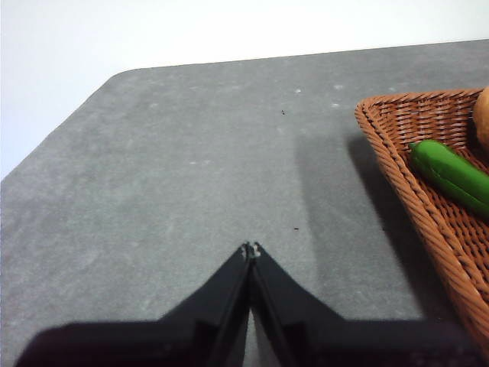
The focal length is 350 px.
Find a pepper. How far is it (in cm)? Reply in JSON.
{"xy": [450, 175], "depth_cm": 29.0}
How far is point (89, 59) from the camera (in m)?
0.726
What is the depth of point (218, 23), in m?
0.692
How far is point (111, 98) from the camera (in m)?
0.622
